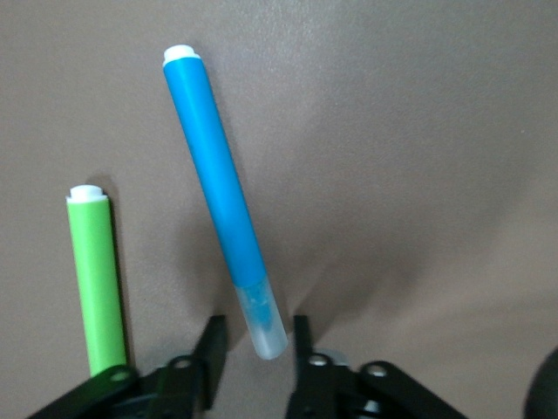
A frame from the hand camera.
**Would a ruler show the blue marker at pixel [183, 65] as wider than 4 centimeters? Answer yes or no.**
No.

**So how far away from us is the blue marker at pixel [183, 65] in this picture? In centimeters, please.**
12.3 centimeters.

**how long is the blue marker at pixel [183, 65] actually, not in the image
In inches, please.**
5.3 inches.

